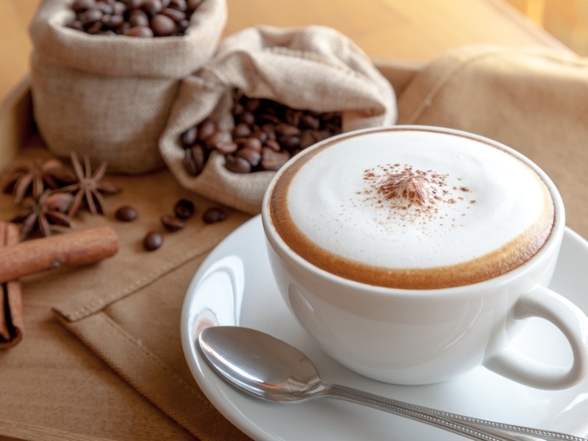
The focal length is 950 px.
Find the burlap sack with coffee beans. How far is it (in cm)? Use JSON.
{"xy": [281, 81], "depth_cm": 43.2}
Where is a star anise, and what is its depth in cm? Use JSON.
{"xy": [89, 187], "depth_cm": 42.7}
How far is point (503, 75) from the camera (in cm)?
44.9
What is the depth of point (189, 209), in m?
0.423
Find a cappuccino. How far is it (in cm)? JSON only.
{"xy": [411, 208], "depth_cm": 30.5}
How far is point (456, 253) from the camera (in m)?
0.293
